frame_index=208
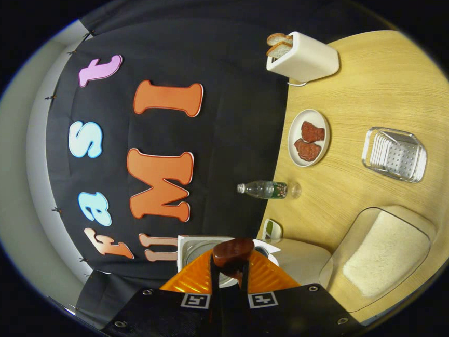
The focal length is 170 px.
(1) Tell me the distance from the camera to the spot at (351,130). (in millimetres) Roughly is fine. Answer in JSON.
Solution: {"result_mm": 318}
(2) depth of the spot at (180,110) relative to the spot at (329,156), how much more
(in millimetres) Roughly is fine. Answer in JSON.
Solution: {"result_mm": 215}
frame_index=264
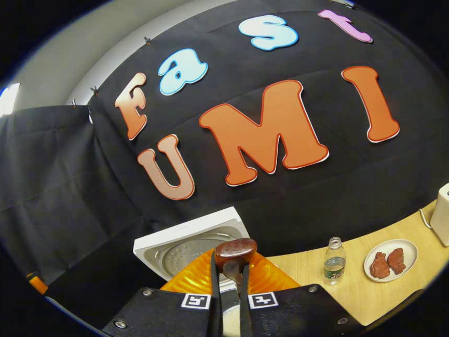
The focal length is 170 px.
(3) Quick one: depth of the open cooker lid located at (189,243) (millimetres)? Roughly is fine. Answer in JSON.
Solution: {"result_mm": 268}
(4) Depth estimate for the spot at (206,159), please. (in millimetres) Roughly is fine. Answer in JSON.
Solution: {"result_mm": 597}
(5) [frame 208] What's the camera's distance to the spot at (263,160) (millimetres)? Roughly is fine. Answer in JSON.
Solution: {"result_mm": 728}
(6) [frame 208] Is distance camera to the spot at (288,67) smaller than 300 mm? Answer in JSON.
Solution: {"result": false}
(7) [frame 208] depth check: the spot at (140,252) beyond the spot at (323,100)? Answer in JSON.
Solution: {"result": true}
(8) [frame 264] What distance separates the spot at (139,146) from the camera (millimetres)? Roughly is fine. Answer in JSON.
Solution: {"result_mm": 727}
